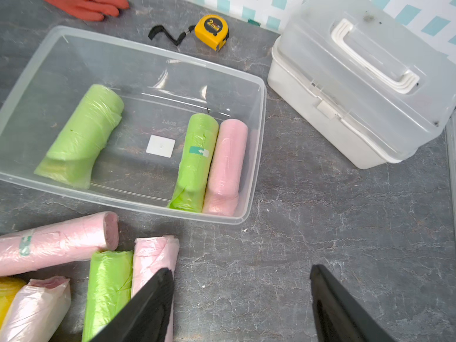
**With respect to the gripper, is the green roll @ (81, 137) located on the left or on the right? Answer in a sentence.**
The lateral correction needed for the green roll @ (81, 137) is to the left.

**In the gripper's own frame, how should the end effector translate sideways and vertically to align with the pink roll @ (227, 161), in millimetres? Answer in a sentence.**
The alignment correction needed for the pink roll @ (227, 161) in the tool frame is 21 millimetres left and 31 millimetres down.

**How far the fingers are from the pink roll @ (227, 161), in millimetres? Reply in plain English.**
Straight-line range from the fingertips to the pink roll @ (227, 161): 208 millimetres.

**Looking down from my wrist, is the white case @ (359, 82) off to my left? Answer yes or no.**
No.

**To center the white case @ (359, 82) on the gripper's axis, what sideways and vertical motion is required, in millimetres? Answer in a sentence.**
In the end effector's frame, pointing the fingers straight at the white case @ (359, 82) calls for a shift of 163 millimetres right and 68 millimetres up.

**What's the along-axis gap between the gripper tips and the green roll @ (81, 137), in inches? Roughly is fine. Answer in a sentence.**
Along where the gripper points, the separation between its tips and the green roll @ (81, 137) is 8 inches.

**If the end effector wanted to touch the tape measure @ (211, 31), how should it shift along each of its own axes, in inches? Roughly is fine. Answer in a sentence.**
The hand-frame displacement from the fingertips to the tape measure @ (211, 31) is 2 inches left, 6 inches up and 16 inches forward.

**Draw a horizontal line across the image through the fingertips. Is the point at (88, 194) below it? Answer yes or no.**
No.

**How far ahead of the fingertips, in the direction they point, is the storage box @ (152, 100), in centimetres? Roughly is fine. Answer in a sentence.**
Looking down the gripper's axis, the fingertips are behind the storage box @ (152, 100) by 30 centimetres.

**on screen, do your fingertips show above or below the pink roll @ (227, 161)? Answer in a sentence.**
In the photo, the fingertips are below the pink roll @ (227, 161).

